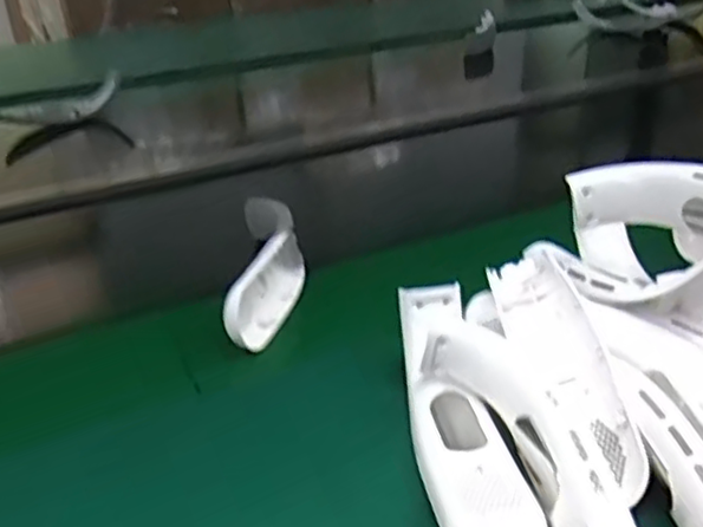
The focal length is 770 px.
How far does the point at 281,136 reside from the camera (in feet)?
7.357

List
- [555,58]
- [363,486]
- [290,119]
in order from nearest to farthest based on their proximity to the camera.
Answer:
[363,486] → [555,58] → [290,119]

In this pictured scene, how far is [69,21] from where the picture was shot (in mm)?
1733

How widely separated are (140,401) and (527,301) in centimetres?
28.1

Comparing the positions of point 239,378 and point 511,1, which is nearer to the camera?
point 239,378

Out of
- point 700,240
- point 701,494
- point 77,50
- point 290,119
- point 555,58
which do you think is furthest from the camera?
point 290,119

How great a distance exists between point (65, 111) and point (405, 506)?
0.866 m

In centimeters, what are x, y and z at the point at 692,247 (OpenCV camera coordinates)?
(23.0, -1.1, 51.5)

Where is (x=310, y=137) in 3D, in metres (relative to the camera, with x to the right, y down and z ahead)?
(-0.120, -0.366, 2.254)

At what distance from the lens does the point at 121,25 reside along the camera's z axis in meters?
1.771

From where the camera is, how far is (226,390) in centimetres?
54.1

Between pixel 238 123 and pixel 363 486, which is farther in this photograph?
pixel 238 123

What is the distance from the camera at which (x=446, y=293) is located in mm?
514

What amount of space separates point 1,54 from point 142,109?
13.33 inches

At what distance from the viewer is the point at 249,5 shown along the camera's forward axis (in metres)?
1.869

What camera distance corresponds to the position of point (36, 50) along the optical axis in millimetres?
1668

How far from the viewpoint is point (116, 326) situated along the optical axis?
637 millimetres

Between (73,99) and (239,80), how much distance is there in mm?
842

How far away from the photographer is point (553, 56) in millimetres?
1888

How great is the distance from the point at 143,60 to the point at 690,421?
1.590 meters

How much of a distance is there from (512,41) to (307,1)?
1.716 feet

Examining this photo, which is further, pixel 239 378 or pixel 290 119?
pixel 290 119

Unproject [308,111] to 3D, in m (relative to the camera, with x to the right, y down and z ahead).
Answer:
(-0.115, -0.411, 2.096)
